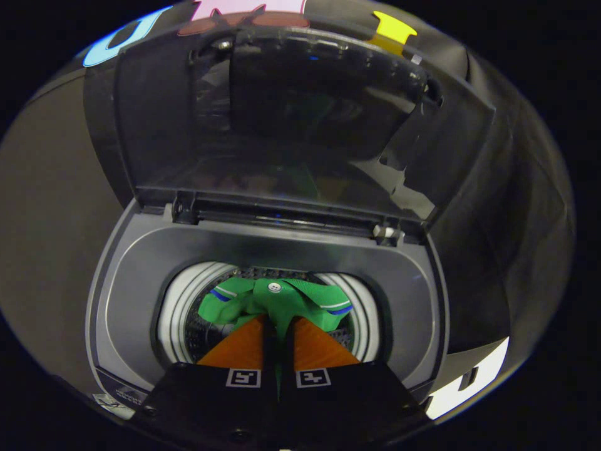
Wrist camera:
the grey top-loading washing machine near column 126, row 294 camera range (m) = 0.14
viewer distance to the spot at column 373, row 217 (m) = 0.23
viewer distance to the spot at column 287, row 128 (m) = 0.16
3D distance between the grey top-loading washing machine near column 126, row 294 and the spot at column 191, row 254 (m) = 0.10
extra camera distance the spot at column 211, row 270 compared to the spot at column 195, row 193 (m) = 0.04
